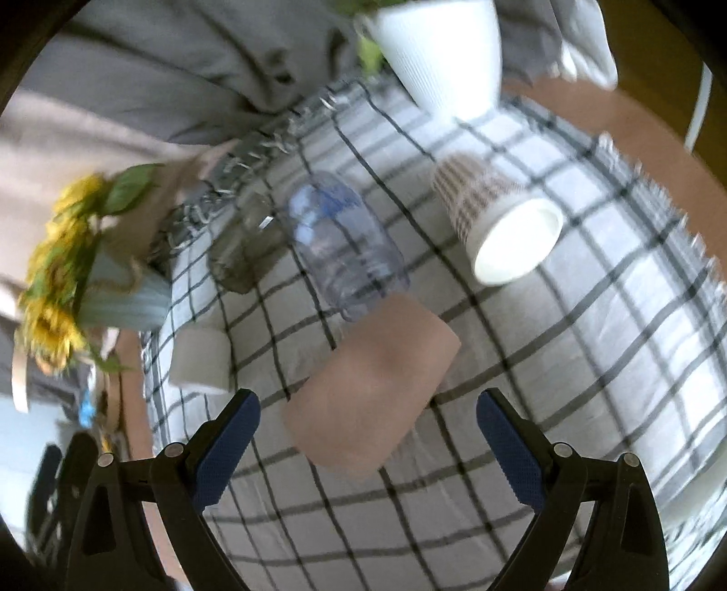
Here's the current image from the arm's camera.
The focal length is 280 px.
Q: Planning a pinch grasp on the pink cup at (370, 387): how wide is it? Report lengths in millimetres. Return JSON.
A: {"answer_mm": 66}
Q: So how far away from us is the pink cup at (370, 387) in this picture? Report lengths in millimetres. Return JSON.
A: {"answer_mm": 148}
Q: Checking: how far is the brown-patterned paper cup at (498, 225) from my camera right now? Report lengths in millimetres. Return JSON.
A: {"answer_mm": 141}
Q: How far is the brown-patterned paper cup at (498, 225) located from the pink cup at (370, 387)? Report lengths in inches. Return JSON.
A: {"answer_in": 4.5}
